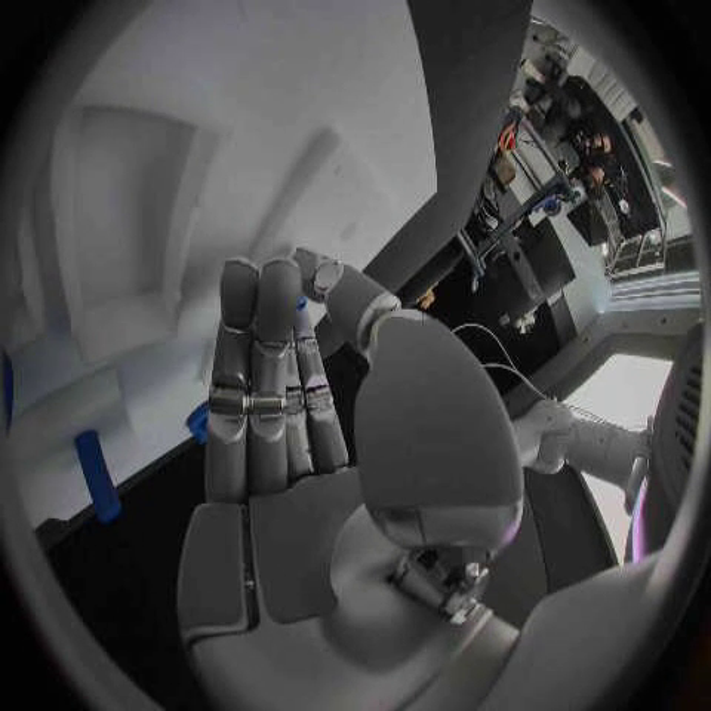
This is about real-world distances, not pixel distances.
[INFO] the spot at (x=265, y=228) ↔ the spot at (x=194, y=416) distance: 20 centimetres
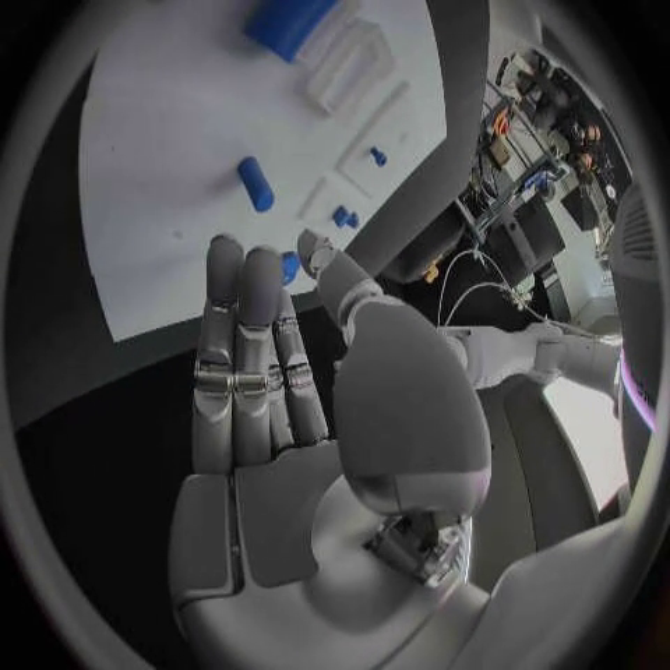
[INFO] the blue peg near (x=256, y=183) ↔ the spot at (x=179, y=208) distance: 6 centimetres
